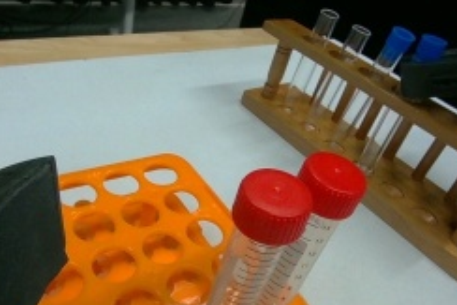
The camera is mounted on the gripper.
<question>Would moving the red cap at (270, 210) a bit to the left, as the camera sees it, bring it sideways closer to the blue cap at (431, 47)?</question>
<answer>no</answer>
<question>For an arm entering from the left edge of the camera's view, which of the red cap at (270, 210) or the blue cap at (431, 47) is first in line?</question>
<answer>the red cap</answer>
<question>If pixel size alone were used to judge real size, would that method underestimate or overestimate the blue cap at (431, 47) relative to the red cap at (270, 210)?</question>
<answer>underestimate</answer>
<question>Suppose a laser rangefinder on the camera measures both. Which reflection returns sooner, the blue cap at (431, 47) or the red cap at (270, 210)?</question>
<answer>the red cap</answer>
